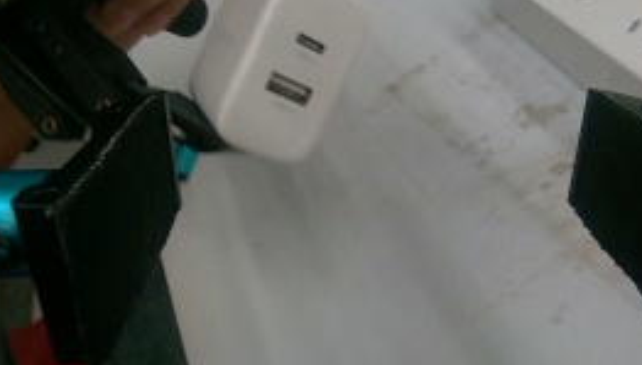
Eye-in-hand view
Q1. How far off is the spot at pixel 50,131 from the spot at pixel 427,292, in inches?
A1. I'd say 5.5in.

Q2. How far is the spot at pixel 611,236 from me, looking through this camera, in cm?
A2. About 9.9cm.

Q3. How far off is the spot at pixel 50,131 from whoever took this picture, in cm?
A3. It's about 17.1cm away.

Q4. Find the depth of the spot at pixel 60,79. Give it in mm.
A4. I'd estimate 174mm.

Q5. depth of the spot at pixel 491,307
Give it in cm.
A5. Maybe 18.0cm.

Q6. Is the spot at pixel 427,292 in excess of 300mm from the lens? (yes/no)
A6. no

